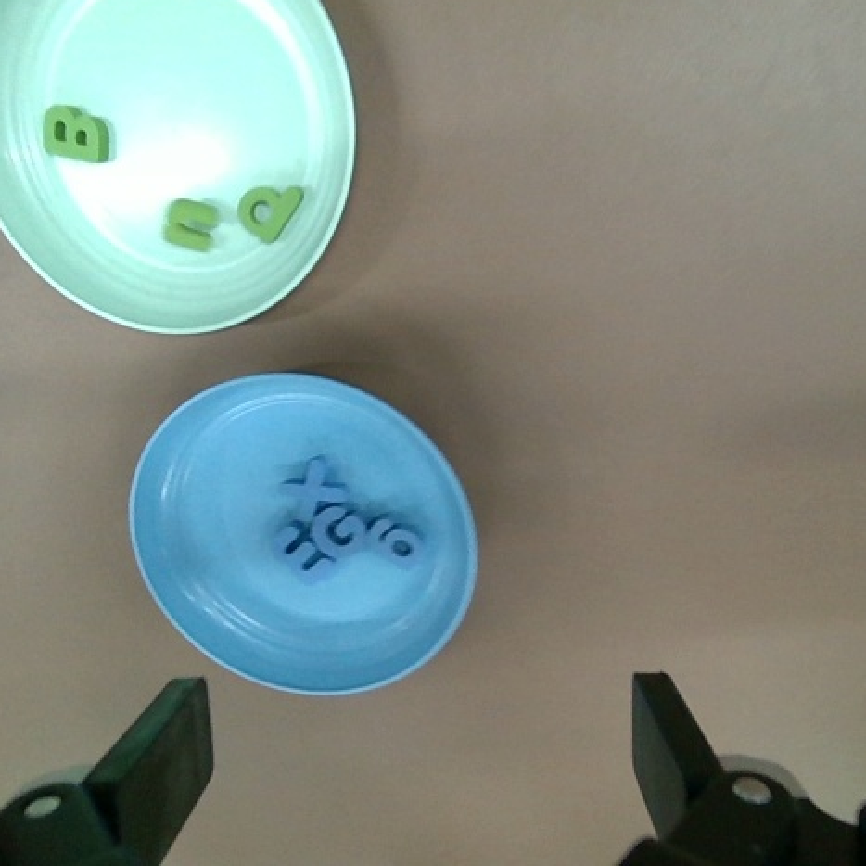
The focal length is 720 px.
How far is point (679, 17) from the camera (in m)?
0.323
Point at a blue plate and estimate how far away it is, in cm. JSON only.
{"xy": [305, 531], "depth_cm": 41.8}
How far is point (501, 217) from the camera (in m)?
0.360
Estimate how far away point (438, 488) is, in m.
0.395
